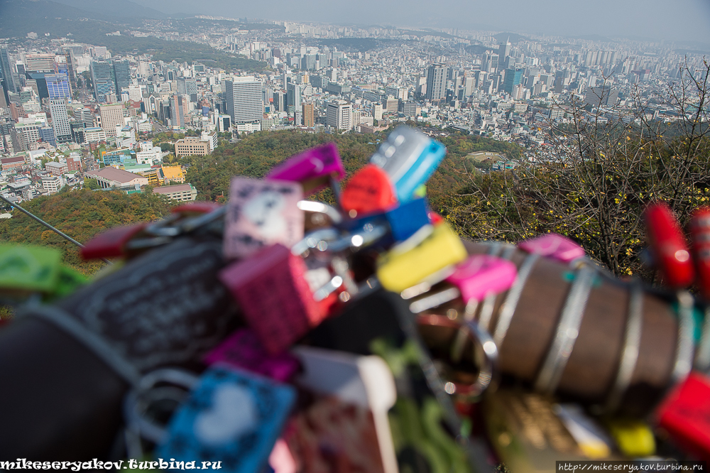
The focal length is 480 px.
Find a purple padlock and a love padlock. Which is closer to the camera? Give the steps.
Purple padlock: at (253, 356), depth ≈ 20.0 cm
Love padlock: at (228, 422), depth ≈ 17.2 cm
Compare the depths: 17.2 < 20.0
Answer: love padlock
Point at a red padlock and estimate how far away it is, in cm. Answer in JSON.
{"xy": [276, 296], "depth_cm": 19.9}
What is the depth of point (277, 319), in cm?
19.9
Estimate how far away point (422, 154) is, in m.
0.274
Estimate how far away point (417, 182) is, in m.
0.274
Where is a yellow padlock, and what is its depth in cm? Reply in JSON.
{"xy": [419, 257], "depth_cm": 21.7}
